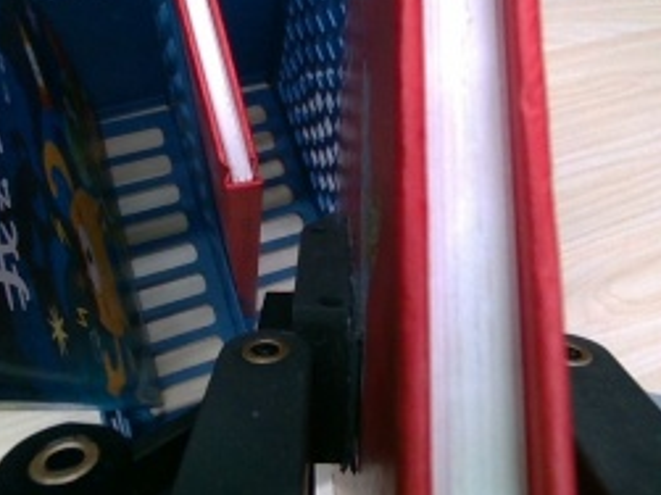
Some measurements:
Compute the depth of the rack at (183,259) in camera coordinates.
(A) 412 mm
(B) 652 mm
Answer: A
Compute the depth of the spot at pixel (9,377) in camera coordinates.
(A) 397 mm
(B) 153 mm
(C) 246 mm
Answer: B
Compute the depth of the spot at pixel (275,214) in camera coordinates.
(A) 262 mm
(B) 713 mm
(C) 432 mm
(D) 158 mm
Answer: C
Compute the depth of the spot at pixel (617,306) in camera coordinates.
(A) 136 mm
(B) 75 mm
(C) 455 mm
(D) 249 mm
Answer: C
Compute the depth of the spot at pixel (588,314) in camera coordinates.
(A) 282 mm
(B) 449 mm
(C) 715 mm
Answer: B
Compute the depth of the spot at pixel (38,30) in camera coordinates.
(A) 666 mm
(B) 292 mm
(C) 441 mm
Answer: B
